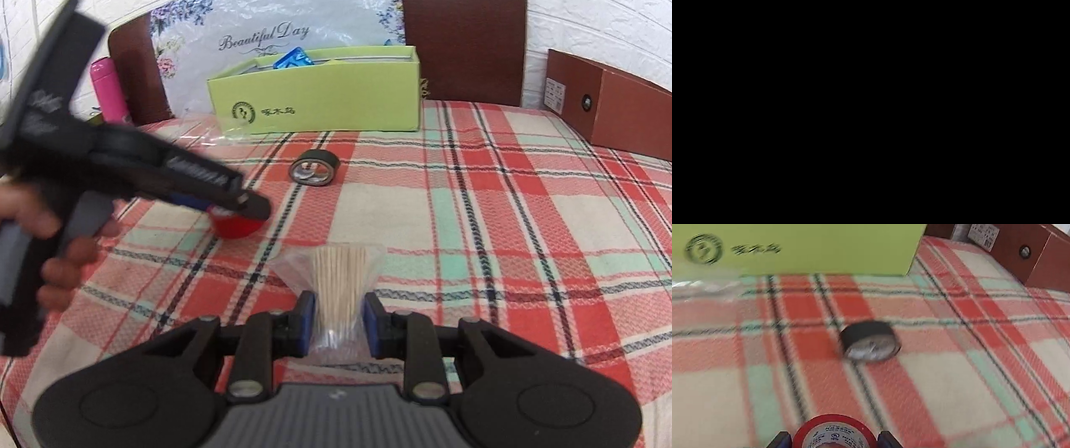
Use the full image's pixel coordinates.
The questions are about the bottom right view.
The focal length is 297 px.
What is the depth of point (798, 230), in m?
0.26
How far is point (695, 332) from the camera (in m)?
0.22
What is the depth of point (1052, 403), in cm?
24.7
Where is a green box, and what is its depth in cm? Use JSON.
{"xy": [790, 231], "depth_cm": 25.5}
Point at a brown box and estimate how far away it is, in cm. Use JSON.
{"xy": [1033, 249], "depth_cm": 38.0}
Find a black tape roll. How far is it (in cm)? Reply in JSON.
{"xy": [869, 340], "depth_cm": 21.5}
